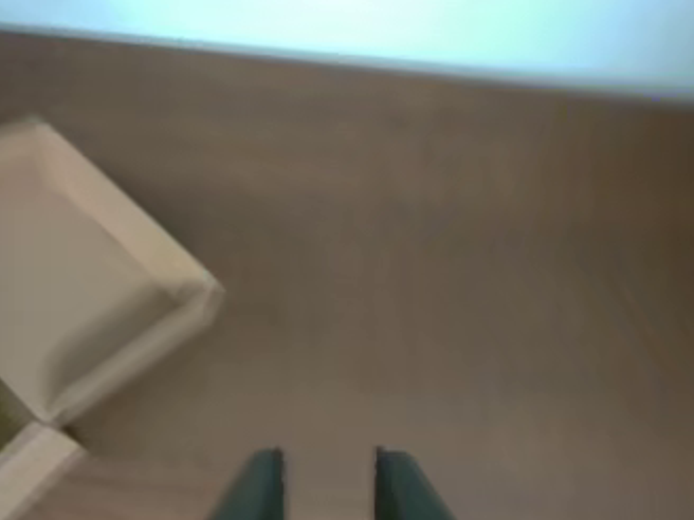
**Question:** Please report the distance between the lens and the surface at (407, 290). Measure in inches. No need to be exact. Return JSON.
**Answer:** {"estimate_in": 22}

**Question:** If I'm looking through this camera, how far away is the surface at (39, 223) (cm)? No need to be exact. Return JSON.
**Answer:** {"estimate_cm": 55}

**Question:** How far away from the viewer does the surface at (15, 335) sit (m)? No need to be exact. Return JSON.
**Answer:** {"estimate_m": 0.52}

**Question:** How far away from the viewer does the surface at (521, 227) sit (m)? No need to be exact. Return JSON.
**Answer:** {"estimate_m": 0.60}

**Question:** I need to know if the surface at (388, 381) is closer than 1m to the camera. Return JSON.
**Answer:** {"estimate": true}

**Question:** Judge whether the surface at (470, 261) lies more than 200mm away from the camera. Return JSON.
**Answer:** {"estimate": true}

